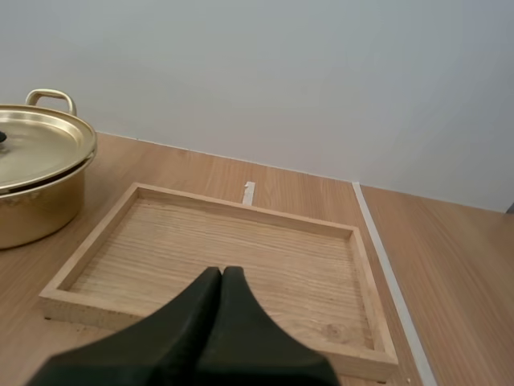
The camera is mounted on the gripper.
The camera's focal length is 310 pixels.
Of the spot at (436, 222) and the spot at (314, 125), the spot at (436, 222) is lower.
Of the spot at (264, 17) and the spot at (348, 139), the spot at (264, 17) is higher.
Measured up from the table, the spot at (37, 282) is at 0 mm.
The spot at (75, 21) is 152 mm above the table.
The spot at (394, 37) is 211 mm above the table.
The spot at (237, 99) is 93 mm above the table.
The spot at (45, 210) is 38 mm above the table.
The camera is 228 mm above the table.
